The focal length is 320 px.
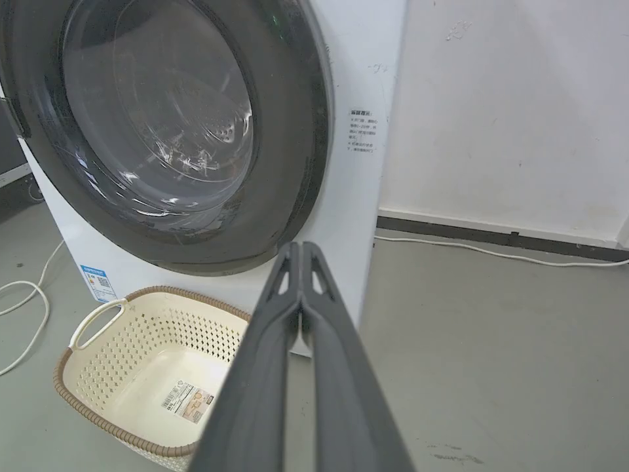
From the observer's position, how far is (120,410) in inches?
21.55

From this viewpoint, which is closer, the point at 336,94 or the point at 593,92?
the point at 336,94

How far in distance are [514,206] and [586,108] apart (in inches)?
11.01

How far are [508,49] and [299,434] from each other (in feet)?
2.993

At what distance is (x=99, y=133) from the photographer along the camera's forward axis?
482mm

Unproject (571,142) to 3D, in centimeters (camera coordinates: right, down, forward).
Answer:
(63.0, -23.0, 80.5)

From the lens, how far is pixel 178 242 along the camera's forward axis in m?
0.487

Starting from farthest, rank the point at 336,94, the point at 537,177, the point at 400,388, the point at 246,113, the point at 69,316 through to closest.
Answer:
the point at 537,177, the point at 69,316, the point at 400,388, the point at 246,113, the point at 336,94

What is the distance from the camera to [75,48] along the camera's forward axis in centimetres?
41.0

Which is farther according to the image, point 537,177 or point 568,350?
point 537,177

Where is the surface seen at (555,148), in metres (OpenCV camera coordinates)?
(0.602, -0.219, 0.820)

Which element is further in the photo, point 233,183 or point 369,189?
point 233,183

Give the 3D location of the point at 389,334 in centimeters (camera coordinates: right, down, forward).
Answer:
(16.5, 22.0, 72.5)

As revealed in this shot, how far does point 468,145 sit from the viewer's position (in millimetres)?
863

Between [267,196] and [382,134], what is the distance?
15.8 centimetres

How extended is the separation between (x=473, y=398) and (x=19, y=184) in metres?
1.602

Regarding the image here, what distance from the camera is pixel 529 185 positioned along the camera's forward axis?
0.882 m

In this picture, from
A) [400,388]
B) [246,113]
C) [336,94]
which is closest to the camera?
[336,94]

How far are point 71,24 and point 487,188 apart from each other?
3.171 feet

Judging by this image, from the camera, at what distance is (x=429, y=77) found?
0.802 m

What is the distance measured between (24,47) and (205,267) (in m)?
0.394

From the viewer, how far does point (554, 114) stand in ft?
2.564

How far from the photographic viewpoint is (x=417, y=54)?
78.1 cm
